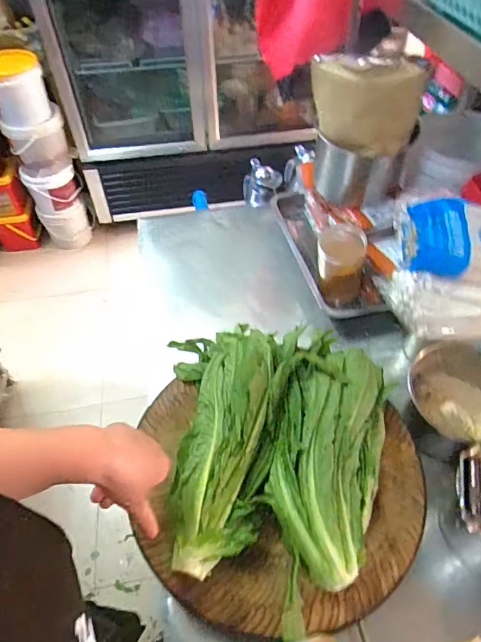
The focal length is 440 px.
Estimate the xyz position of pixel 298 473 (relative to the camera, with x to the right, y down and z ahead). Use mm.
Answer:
(70, 185, 536)

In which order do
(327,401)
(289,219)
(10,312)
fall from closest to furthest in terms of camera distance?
(327,401) → (289,219) → (10,312)

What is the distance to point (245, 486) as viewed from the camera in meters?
0.558

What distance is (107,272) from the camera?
2024 millimetres

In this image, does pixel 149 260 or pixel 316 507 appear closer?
pixel 316 507

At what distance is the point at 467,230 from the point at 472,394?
27.1cm

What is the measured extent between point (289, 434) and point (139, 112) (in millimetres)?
1770

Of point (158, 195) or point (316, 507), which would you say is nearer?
point (316, 507)

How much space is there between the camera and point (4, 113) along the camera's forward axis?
5.482 ft

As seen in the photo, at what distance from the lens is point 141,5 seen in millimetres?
1684

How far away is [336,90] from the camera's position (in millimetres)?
740

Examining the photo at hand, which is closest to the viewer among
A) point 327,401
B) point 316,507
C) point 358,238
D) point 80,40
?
point 316,507

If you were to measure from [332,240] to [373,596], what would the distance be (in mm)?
552

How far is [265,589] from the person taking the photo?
0.502 metres

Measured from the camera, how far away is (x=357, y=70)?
2.337ft

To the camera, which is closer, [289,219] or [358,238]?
[358,238]

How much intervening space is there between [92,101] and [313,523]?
74.24 inches

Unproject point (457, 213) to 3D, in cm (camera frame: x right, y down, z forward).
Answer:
(30.0, -14.8, 61.2)

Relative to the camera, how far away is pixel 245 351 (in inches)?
24.42

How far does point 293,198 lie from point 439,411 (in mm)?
599

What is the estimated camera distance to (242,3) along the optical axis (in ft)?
5.957

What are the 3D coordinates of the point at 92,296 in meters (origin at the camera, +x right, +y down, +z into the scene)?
(-0.668, -0.111, 1.988)

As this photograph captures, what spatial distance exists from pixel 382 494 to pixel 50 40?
184.8 centimetres
